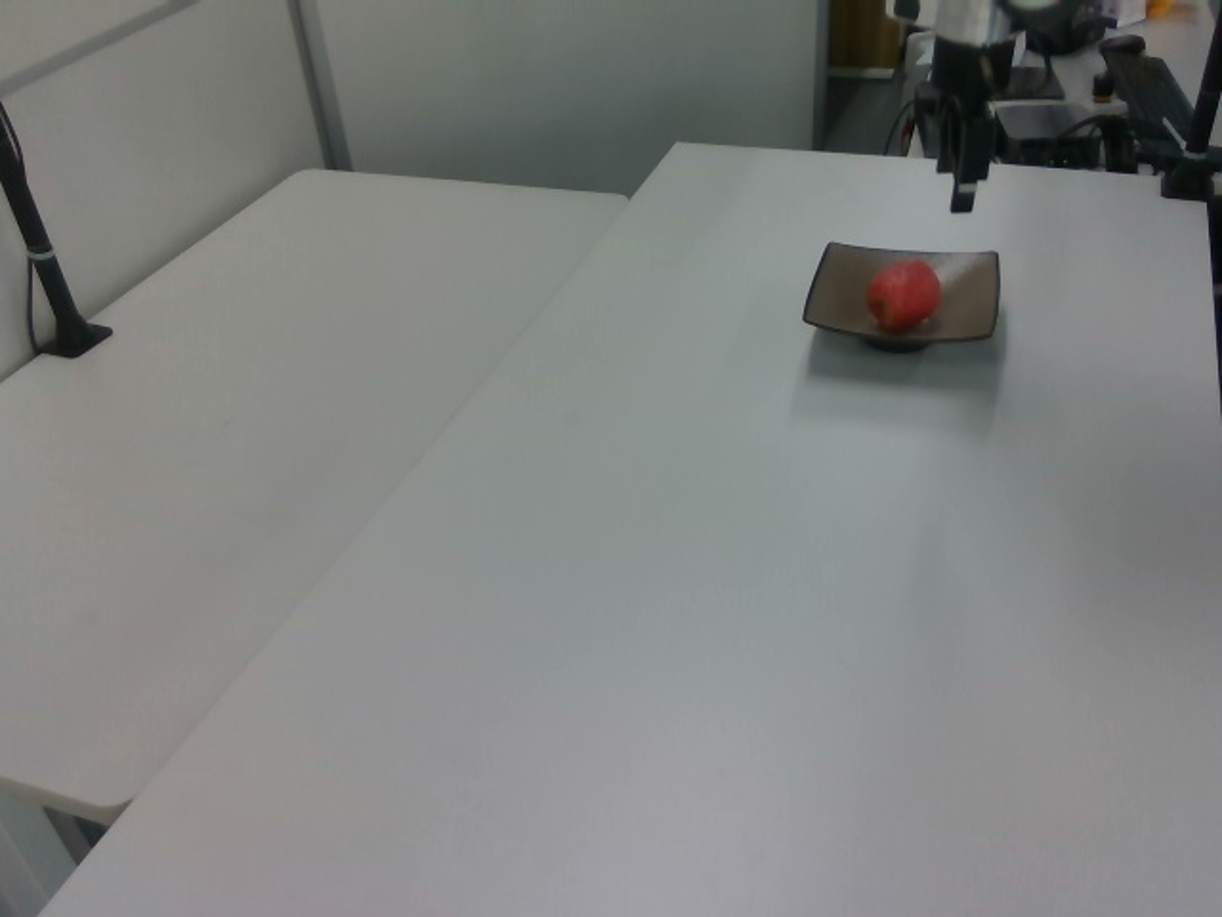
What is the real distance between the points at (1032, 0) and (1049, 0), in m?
0.013
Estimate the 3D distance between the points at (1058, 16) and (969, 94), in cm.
16.9
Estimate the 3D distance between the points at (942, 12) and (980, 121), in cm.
10.8
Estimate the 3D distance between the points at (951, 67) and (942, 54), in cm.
1.6
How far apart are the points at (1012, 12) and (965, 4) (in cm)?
10.7
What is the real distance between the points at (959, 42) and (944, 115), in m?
0.093
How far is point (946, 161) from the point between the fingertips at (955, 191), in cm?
4.6
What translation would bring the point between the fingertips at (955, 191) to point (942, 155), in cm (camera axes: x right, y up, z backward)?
-0.8, 4.3, -2.1
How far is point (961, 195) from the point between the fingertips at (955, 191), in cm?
6.2
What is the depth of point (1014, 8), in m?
0.957
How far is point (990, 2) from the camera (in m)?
1.054
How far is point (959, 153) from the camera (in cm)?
115.0
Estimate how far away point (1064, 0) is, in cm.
93.3
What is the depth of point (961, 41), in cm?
108.3
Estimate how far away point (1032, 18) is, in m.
0.959
